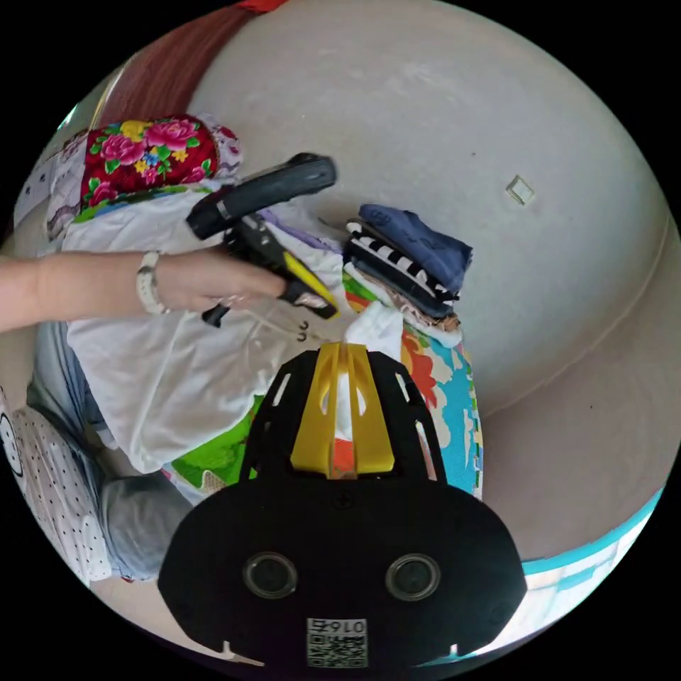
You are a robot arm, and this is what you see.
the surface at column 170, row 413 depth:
192 mm
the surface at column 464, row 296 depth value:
906 mm
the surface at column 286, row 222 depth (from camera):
655 mm
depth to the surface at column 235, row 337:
306 mm
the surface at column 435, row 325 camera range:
645 mm
